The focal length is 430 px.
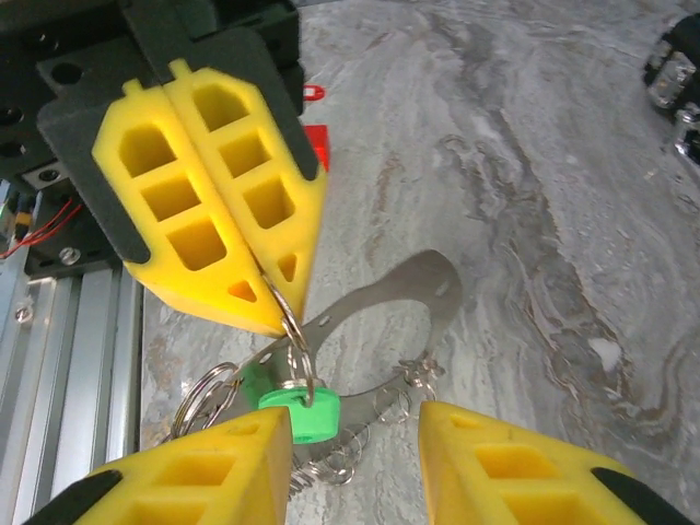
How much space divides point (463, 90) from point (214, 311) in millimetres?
409

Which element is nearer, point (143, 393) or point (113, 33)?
point (113, 33)

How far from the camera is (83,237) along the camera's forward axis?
0.331 metres

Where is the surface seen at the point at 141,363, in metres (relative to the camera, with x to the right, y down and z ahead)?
(-0.141, 0.068, 0.286)

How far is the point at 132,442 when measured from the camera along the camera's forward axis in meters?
0.253

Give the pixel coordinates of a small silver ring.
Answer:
(298, 354)

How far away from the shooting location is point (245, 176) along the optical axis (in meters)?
0.098

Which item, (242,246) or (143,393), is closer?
(242,246)

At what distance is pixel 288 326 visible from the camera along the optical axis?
10.2 centimetres

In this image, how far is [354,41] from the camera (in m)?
0.498

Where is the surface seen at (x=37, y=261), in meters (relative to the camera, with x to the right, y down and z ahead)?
(-0.239, -0.001, 0.322)

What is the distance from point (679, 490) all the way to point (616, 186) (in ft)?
0.740

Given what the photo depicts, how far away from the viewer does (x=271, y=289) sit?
10.0 centimetres

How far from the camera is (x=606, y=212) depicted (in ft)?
1.094

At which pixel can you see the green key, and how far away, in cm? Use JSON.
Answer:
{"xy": [301, 413], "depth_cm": 11.0}

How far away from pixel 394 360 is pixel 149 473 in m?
0.218

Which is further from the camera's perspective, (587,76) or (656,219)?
(587,76)

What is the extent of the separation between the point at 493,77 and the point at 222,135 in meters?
0.423

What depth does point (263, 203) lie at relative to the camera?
0.344 ft
